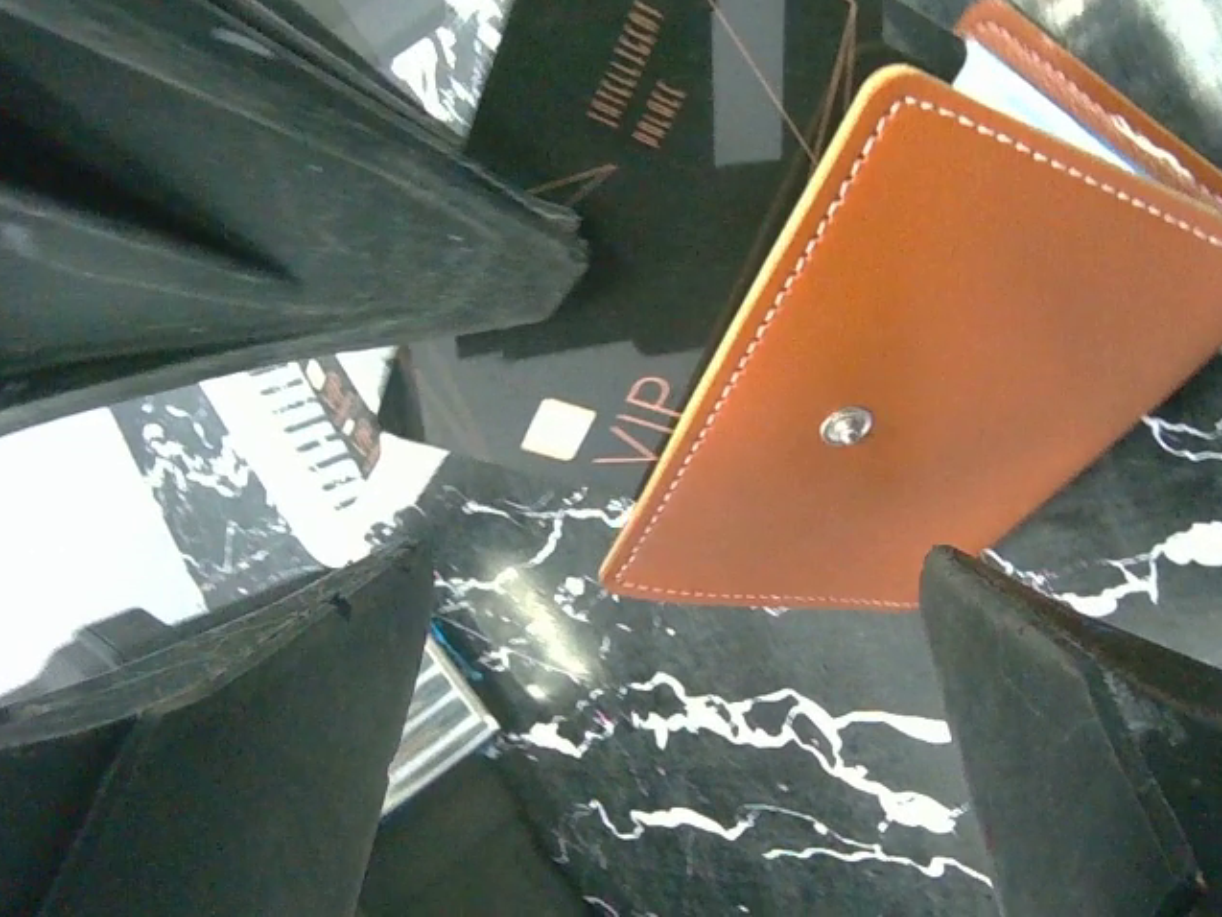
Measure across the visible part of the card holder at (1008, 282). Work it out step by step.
Real span ≈ 12.1 cm
Opposite edges: (612, 592), (1151, 122)
Apparent span = √((1151 − 612)² + (592 − 122)²) = 715 px
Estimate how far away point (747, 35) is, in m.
0.097
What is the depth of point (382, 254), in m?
0.103
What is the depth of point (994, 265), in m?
0.113
